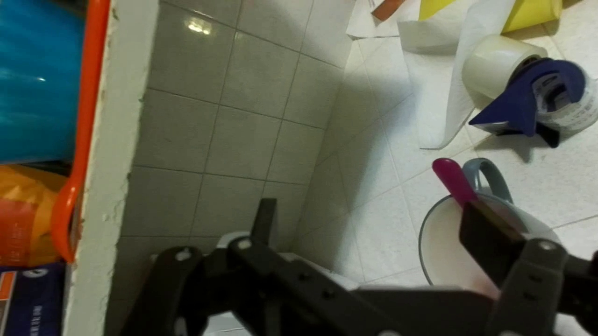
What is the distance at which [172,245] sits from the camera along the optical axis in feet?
1.774

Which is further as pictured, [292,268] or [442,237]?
[442,237]

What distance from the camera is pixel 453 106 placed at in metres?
0.380

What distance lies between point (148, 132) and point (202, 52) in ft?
0.432

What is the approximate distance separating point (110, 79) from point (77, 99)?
0.053 m

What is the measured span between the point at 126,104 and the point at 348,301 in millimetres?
162

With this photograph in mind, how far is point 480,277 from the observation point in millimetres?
270

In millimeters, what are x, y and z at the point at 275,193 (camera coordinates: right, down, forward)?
(-47, 43, 610)

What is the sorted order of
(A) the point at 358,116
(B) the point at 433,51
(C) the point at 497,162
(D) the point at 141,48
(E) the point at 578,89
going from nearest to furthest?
1. (D) the point at 141,48
2. (E) the point at 578,89
3. (C) the point at 497,162
4. (B) the point at 433,51
5. (A) the point at 358,116

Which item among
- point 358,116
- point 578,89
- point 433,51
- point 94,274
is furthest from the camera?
point 358,116

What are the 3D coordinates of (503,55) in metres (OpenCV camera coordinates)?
(0.188, -0.106, 0.320)

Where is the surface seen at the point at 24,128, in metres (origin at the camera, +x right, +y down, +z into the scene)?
(-0.160, -0.024, 0.199)

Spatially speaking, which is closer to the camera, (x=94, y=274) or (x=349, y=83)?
(x=94, y=274)

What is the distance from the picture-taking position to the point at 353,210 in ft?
1.757

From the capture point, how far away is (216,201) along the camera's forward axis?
0.555 m

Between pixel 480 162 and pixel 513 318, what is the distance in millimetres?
253

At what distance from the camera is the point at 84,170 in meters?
0.193

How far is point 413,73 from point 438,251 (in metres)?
0.260

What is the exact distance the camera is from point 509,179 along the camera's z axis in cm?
35.2

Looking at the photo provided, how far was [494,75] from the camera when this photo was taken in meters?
0.326

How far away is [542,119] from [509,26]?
11.7 centimetres

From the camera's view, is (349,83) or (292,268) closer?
(292,268)

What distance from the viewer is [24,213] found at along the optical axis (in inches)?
10.21
